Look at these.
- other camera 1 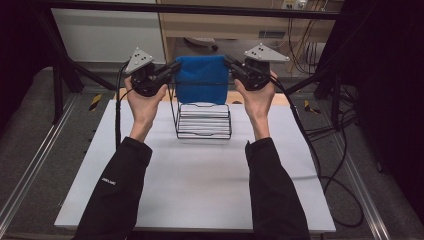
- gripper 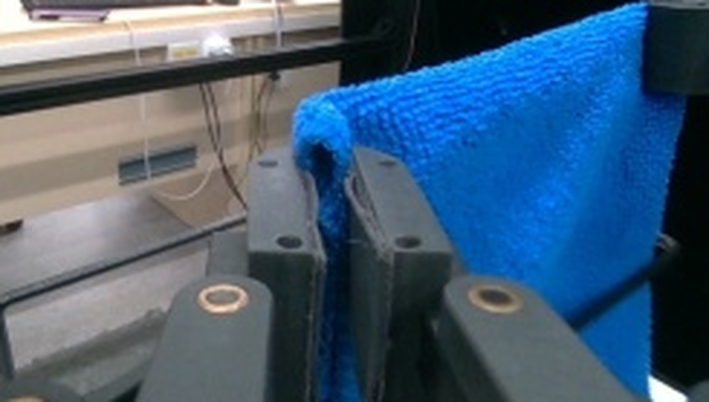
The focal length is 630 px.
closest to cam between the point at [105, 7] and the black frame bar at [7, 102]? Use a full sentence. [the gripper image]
In the depth comparison of the point at [105, 7] and the black frame bar at [7, 102], the closer one is the black frame bar at [7, 102].
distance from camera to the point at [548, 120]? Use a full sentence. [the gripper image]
Measured from the camera, the point at [548, 120] is 15.9 cm away.
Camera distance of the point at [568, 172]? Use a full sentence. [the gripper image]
Relative to the camera, the point at [568, 172] sits at a depth of 17.7 cm.
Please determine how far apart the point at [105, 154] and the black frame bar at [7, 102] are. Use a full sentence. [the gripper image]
The black frame bar at [7, 102] lies at a distance from the point at [105, 154] of about 52.3 cm.
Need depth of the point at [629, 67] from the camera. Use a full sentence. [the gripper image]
Along the camera's viewing axis, the point at [629, 67] is 18.1 cm out.
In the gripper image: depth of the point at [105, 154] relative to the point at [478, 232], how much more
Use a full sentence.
From the viewpoint, the point at [105, 154] is farther than the point at [478, 232] by approximately 123.2 cm.
